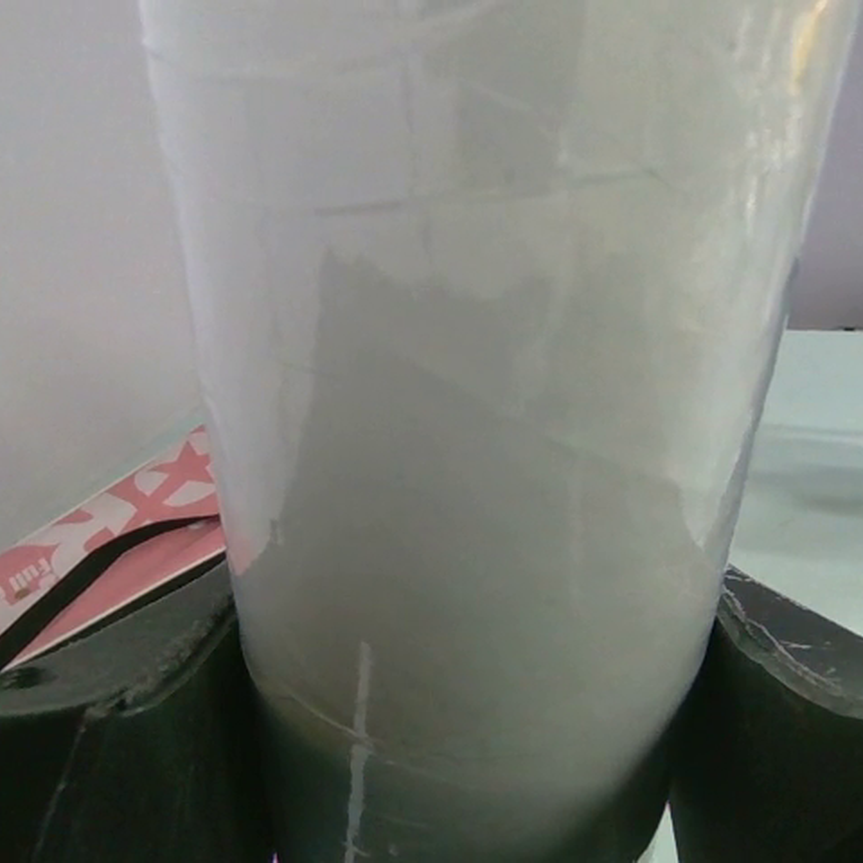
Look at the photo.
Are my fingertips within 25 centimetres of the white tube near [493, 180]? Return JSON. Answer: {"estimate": true}
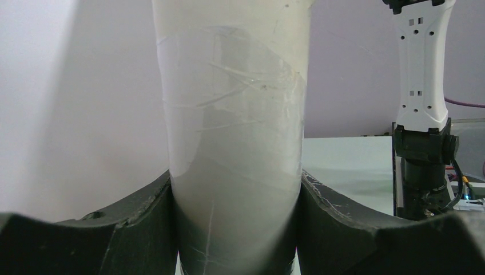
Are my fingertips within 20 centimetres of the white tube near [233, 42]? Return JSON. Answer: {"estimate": true}
